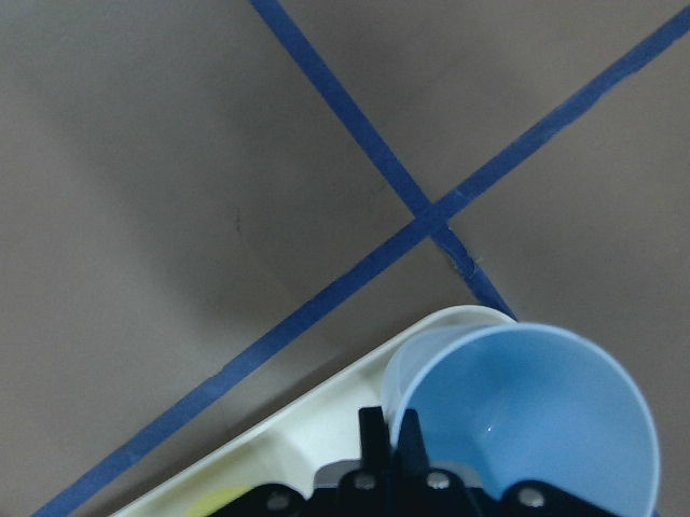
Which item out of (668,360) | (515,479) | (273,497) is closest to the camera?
(273,497)

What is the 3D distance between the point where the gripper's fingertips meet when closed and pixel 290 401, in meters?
0.08

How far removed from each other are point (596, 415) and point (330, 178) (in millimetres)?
143

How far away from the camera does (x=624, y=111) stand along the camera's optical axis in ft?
0.78

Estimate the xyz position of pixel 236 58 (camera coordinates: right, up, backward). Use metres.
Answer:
(-0.048, 0.088, -0.217)

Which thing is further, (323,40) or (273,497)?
(323,40)

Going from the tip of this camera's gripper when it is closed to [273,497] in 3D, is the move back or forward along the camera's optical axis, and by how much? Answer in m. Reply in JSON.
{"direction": "back", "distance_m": 0.055}

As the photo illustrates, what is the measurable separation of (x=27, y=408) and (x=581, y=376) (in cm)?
23.2

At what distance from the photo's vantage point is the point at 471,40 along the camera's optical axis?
0.23 m

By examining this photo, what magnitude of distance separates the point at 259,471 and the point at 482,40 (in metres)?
0.22

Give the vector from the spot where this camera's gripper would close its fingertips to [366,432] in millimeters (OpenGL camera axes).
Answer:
(-7, 9, 19)

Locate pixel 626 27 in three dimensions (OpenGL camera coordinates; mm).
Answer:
(132, 110, -235)

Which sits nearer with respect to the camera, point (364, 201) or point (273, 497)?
point (273, 497)

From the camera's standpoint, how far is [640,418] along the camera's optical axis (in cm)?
17.1

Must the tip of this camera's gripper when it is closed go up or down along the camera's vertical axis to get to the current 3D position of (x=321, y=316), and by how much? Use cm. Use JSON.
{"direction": "up", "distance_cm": 3.2}

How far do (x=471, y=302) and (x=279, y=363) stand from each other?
9.4 centimetres

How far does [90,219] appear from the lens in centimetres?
21.5

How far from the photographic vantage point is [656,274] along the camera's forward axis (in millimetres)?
245

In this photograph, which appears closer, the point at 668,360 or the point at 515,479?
the point at 515,479

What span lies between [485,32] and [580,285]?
127 millimetres

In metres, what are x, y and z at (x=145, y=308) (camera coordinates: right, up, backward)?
(-0.089, -0.021, -0.220)

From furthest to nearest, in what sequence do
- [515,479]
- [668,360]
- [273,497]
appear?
[668,360], [515,479], [273,497]

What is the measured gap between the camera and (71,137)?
21.2 centimetres

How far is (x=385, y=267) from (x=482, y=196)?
56mm

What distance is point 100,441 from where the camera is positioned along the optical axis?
221 millimetres

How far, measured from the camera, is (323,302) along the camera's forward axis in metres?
0.23

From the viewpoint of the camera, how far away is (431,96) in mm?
227
